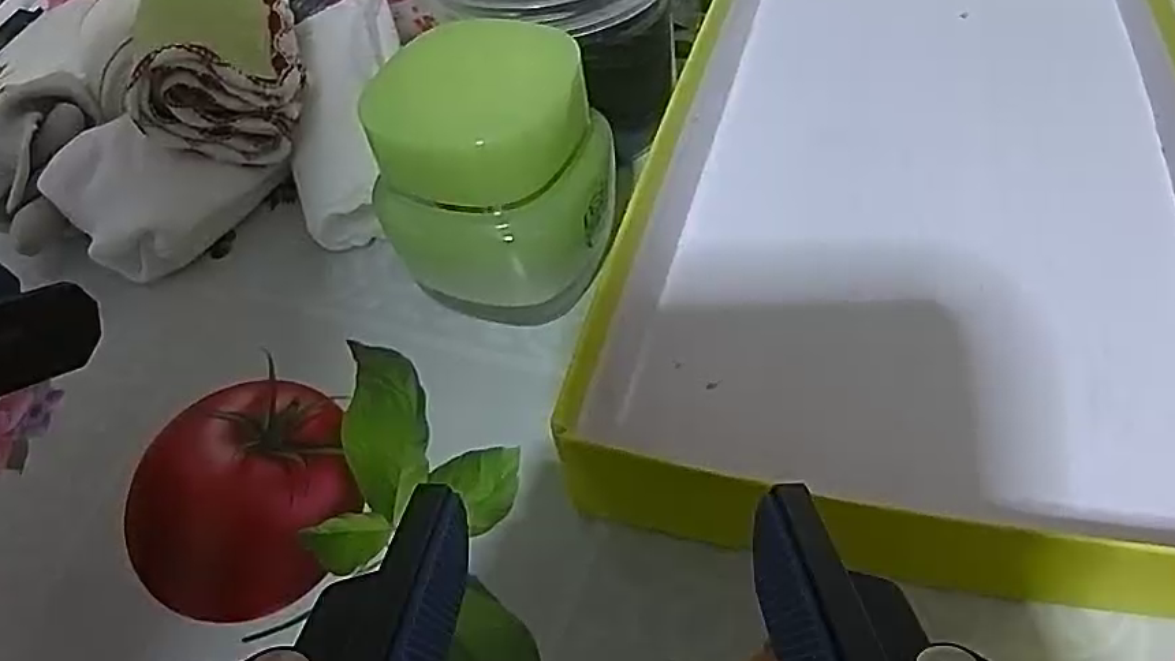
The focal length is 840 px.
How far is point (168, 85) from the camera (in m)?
0.20
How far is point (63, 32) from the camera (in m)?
0.39
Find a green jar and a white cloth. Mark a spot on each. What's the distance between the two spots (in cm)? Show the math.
Green jar: pixel (489, 146), depth ≈ 16.8 cm
White cloth: pixel (346, 43), depth ≈ 25.5 cm
Difference across the image ≈ 7.9 cm
Depth difference = 25.5 - 16.8 = 8.7 cm
Total distance = √(difference across the image² + depth difference²) = √(7.9² + 8.7²) = 11.8 cm
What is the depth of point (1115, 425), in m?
0.17
